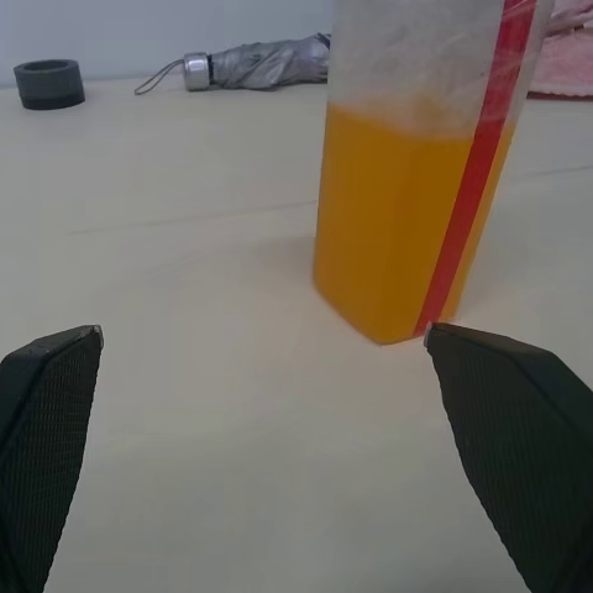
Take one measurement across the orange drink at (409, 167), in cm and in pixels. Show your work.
True size ~ 6.2 cm
Edges: (322, 161), (501, 175)
Size in pixels = sqrt((501 - 322)**2 + (175 - 161)**2) = 180 px
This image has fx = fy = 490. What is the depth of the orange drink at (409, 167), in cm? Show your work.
Distance from the camera = focal length * true size / size in pixels = 490 * 6.2 / 180 = 16.9 cm
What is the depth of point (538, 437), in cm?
6.9
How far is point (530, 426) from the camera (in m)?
0.070
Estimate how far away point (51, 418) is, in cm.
7.4
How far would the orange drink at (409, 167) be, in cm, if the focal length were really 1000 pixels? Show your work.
Distance from the camera = focal length * true size / size in pixels = 1000 * 6.2 / 180 = 34.4 cm
